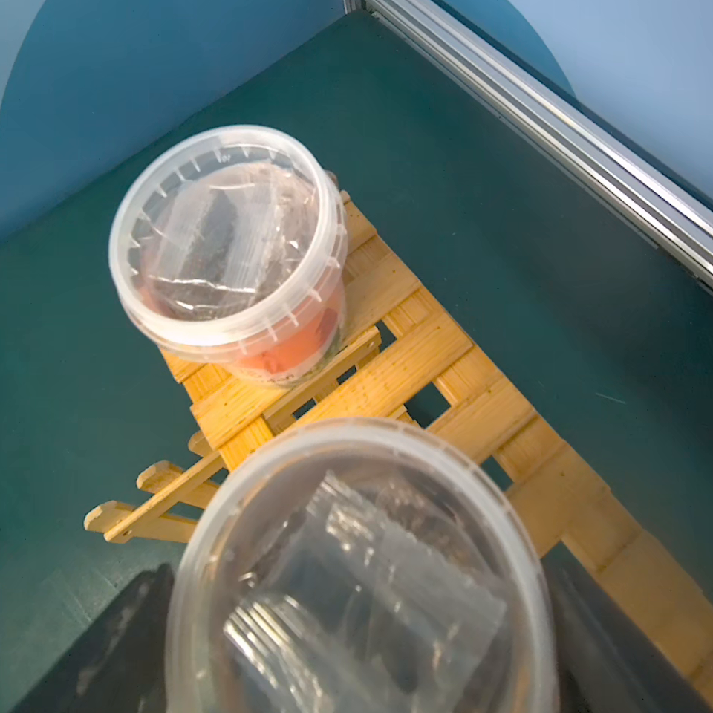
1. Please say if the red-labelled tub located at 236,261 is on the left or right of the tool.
left
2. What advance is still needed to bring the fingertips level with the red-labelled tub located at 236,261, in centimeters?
7.0
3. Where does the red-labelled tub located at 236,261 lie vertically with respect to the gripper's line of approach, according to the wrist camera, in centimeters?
up 3.8
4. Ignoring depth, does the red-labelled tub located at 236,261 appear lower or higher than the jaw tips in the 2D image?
higher
